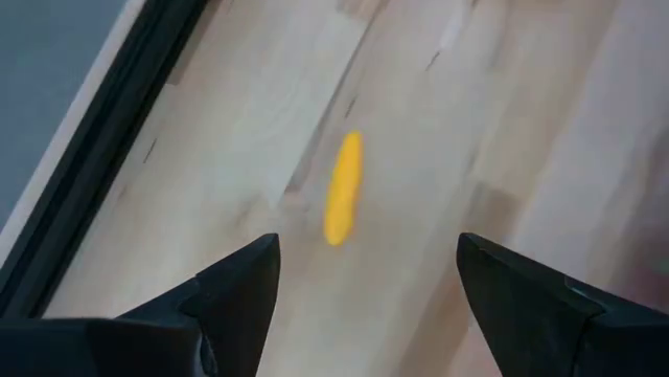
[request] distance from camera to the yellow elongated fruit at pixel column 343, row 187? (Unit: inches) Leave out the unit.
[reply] 7.5
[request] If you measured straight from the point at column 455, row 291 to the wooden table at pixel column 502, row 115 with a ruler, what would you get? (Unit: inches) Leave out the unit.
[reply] 4.3
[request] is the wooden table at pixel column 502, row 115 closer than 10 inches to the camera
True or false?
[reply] true
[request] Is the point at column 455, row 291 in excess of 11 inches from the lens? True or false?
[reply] false
